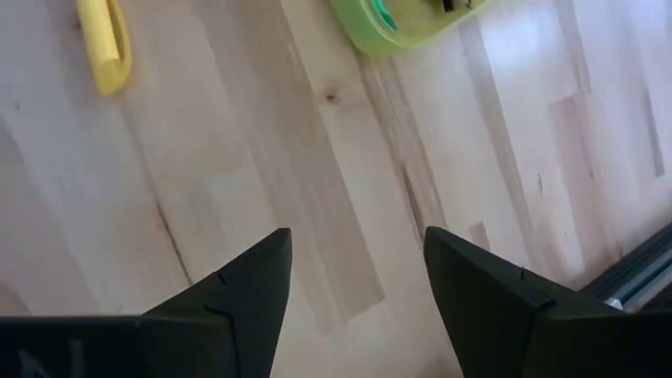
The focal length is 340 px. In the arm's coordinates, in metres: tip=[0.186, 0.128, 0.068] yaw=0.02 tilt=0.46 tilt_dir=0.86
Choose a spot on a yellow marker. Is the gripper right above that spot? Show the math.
Yellow marker: at (101, 17)
Going straight down, the gripper lands at: (305, 219)
Gap right in the picture ≈ -0.093 m
Gap up in the picture ≈ 0.091 m
Picture right, in the arm's axes = (cos(yaw), sin(yaw)) = (cos(0.02), sin(0.02)) = (1.000, 0.020)
Picture up, in the arm's axes = (-sin(yaw), cos(yaw)) = (-0.020, 1.000)
Move = gap right × picture right + gap up × picture up = -0.093 × (1.000, 0.020) + 0.091 × (-0.020, 1.000) = (-0.095, 0.089) m
Goal = tip + move = (0.186, 0.128) + (-0.095, 0.089) = (0.091, 0.217) m
Distance to move = √((-0.095)² + 0.089²) = 0.130 m
Lined up (within 0.02 m)? 0.130 ≥ 0.02, so no
